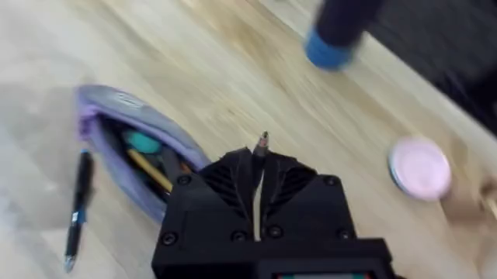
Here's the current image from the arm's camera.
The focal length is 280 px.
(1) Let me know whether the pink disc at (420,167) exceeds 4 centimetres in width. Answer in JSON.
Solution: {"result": true}
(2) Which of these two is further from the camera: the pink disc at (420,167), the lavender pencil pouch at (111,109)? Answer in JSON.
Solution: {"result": "pink disc"}
